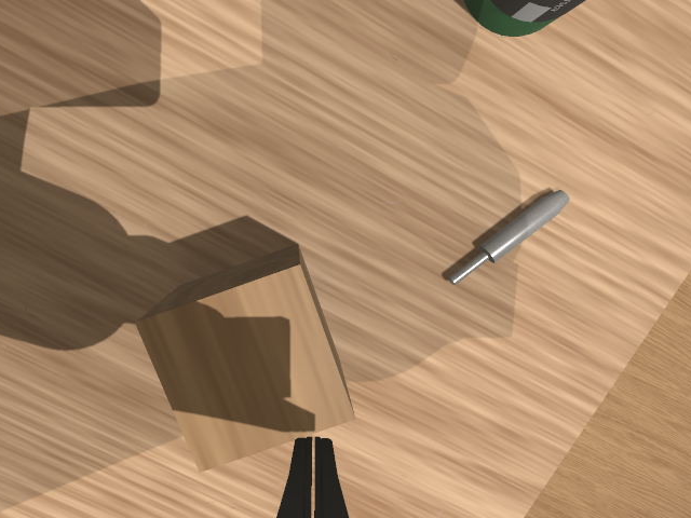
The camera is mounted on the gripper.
Checking: how far is the block near <247, 358> from my camera right now? (Unit: inches) No need to be exact.
approximately 5 inches
How far back from the lens is the plug near <515, 232>? (Unit: inches) No need to be exact.
approximately 7 inches
Between the plug near <515, 232> and the block near <247, 358>, how far is it? (Unit: inches) No need to be exact.
approximately 5 inches
Let me know the depth of pixel <437, 247>. (Unit: inches) No need to be exact.
approximately 7 inches
Find the real distance, not the image one, between pixel <570, 76> and pixel <29, 219>. (Unit: inches) No need to be exact.
approximately 9 inches
How much distance separates the camera from pixel <116, 420>? (Unit: inches) No need to be exact.
approximately 7 inches
